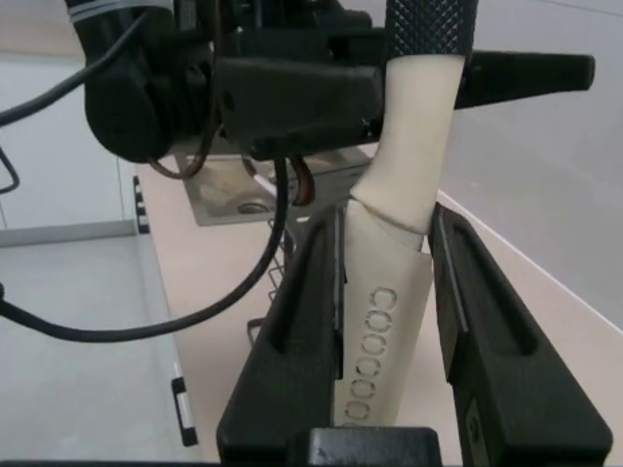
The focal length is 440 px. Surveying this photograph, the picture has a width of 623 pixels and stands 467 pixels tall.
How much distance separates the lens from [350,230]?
11.4cm

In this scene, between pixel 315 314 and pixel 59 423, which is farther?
pixel 59 423

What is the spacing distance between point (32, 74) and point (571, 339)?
5.740 feet

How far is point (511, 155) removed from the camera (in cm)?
79.8

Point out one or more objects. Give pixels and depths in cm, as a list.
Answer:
- utensil [389, 314]: 11.8 cm

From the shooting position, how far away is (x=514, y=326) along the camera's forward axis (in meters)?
0.082

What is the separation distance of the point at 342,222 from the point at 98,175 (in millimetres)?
2041

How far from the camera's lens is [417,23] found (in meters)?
0.101

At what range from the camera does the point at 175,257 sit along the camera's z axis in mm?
673

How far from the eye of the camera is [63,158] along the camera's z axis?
6.031 feet

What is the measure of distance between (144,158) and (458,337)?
0.949 ft

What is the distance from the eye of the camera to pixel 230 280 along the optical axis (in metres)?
0.647

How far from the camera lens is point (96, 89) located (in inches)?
11.68

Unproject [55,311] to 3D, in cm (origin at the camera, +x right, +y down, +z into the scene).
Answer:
(-93.1, 28.5, 169.4)

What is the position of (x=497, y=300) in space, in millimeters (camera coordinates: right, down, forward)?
(38, 14, 88)

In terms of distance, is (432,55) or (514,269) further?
(514,269)

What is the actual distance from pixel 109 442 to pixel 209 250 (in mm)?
890

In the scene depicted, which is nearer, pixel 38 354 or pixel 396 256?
pixel 396 256
